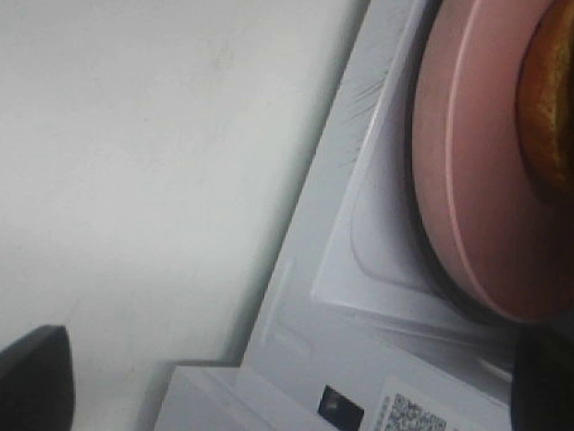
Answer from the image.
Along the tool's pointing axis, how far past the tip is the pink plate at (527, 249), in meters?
0.202m.
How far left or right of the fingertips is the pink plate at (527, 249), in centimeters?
Right by 12.7cm.
